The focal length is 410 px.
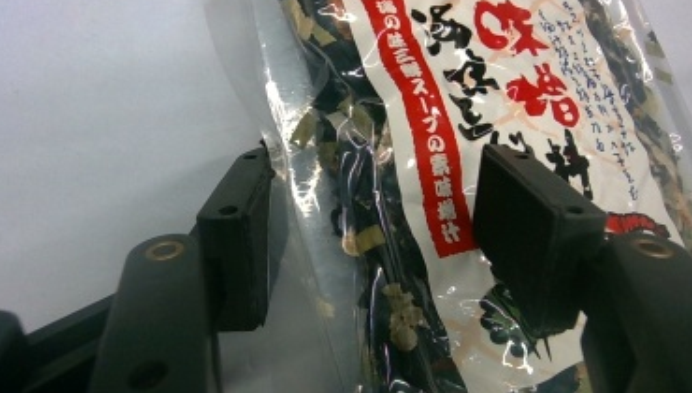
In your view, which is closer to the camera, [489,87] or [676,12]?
[489,87]

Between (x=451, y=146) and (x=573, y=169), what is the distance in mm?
44

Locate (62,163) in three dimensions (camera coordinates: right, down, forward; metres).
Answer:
(-0.063, -0.007, 0.090)

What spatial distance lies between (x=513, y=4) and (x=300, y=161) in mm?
99

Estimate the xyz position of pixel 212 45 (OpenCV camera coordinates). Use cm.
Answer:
(-3.6, -4.0, 10.9)

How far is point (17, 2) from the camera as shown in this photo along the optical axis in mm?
97

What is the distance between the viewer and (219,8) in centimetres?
11.1

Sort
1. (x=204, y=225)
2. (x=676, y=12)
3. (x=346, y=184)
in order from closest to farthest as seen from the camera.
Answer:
1. (x=204, y=225)
2. (x=346, y=184)
3. (x=676, y=12)

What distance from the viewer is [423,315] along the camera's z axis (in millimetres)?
98

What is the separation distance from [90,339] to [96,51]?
7.1 centimetres

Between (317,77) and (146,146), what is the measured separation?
4.6 centimetres

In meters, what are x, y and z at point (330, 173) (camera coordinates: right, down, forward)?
(-0.004, -0.006, 0.096)

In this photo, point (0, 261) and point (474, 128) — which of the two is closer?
point (0, 261)

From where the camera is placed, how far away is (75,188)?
0.090 m

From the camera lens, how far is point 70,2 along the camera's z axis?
0.101 m

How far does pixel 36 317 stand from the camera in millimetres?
82

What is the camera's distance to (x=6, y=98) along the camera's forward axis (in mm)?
90

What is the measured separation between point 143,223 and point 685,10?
0.899ft

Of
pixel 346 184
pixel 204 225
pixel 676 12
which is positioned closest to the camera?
pixel 204 225

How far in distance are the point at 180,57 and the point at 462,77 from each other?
0.248 ft

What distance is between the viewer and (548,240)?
7.1cm

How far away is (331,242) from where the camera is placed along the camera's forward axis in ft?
0.307

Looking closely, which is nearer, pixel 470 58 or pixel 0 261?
pixel 0 261
